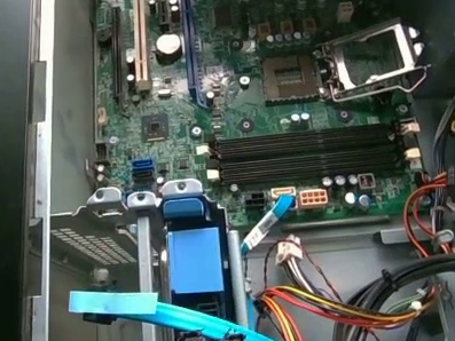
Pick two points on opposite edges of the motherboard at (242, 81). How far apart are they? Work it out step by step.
Real size ≈ 24.4 cm
Edges: (96, 78), (406, 85)
Size in the image = √((406 - 96)² + (85 - 78)²) = 310 px
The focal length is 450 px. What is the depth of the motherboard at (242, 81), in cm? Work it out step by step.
Depth = focal length · real size / size in the image = 450 · 24.4 / 310 = 35.4 cm
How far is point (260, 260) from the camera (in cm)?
33.3
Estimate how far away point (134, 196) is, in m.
0.197
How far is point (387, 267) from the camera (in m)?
0.322
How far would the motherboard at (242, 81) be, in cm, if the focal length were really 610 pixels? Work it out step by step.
Depth = focal length · real size / size in the image = 610 · 24.4 / 310 = 48.0 cm
